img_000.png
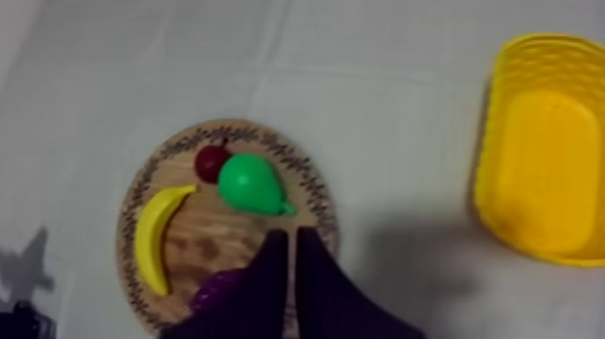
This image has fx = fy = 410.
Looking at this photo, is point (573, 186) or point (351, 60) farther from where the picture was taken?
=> point (351, 60)
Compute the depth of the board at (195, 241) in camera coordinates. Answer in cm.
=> roughly 50.2 centimetres
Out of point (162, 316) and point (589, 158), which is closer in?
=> point (589, 158)
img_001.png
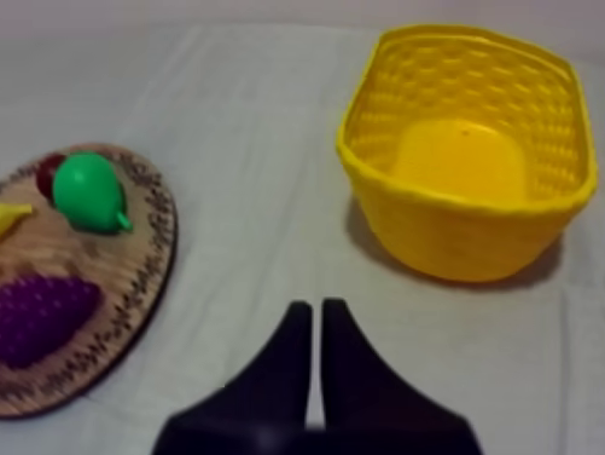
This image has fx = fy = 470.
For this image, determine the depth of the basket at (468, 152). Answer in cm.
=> roughly 43.0 centimetres
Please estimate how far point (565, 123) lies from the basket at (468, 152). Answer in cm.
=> roughly 10.4 centimetres
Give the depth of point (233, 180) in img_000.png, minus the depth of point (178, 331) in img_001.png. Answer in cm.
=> 9.4 centimetres
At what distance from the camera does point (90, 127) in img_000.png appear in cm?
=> roughly 62.1 centimetres
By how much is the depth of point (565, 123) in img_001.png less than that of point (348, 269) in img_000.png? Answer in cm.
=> 8.6 centimetres
